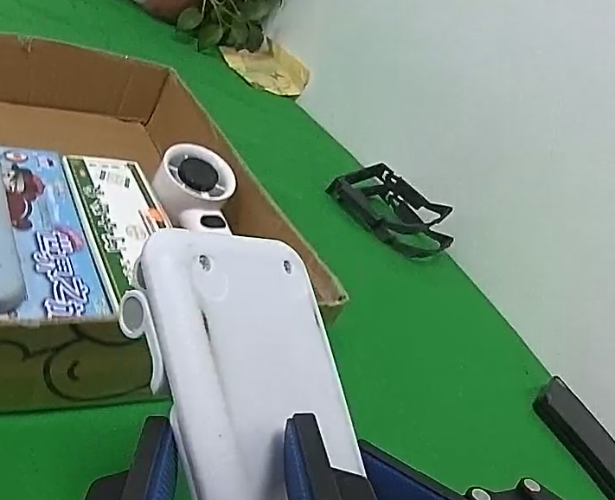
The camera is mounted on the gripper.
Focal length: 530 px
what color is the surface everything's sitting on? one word Green
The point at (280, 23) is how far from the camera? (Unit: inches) Roughly 41.8 inches
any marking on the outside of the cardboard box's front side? Yes, there are dark curvy lines drawn or printed on it.
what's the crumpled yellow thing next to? the leafy plant
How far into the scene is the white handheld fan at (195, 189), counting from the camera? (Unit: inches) Roughly 14.8 inches
